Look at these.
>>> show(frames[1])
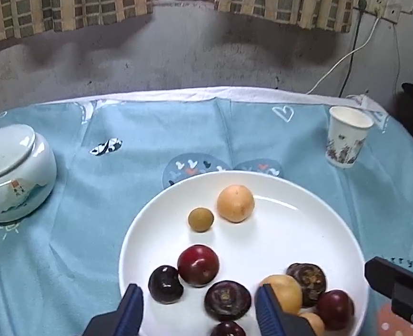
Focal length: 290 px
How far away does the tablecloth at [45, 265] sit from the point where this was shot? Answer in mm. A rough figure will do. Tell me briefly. Approximately 272 mm.
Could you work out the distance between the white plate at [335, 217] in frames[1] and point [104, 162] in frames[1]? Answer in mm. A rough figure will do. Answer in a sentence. That's roughly 318 mm.
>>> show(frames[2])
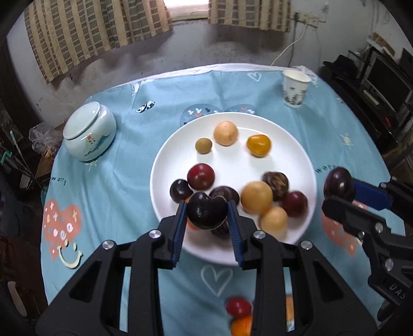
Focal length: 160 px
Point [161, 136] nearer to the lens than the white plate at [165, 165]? no
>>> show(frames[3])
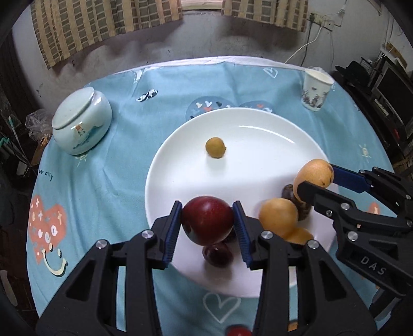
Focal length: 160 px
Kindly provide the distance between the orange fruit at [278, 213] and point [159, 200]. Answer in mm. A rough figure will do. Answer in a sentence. The distance is about 132 mm.
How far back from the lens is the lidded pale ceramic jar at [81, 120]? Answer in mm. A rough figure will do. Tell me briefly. Looks like 193 mm.
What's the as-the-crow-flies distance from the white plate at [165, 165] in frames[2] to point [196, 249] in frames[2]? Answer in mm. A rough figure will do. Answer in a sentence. My estimate is 137 mm.
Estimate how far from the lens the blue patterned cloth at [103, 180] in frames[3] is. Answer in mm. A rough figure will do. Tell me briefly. About 205 mm from the camera.
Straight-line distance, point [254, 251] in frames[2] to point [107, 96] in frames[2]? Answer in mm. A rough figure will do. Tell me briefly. 553 mm or so.
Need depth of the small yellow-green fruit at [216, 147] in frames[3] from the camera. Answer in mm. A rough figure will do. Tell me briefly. Roughly 212 mm from the viewpoint.
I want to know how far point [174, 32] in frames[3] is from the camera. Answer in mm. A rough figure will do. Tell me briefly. 611 mm or so.
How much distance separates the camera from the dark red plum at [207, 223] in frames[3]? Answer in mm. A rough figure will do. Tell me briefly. Roughly 101 mm from the viewpoint.
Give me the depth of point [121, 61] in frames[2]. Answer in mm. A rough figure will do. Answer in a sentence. It's roughly 698 mm from the lens.
